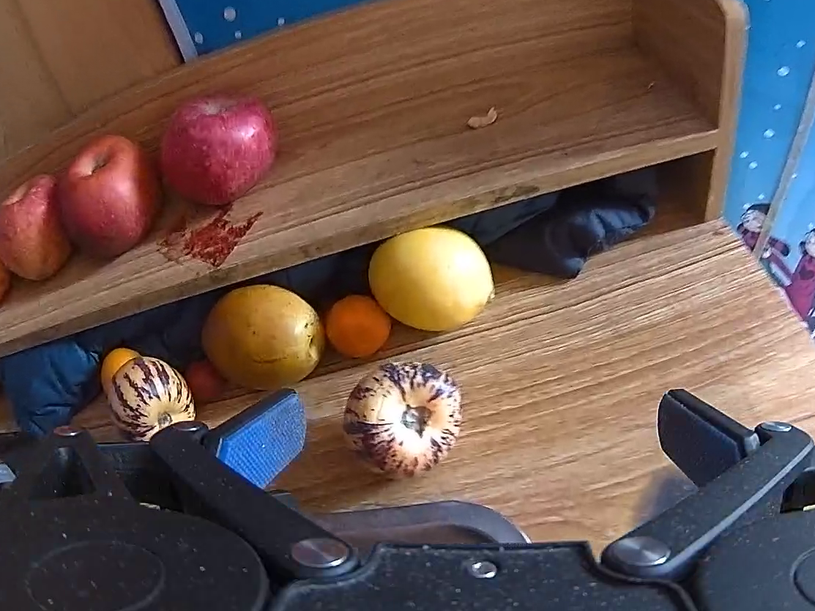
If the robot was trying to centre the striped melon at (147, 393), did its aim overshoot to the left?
no
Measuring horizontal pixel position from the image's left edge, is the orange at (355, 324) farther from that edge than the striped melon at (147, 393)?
yes
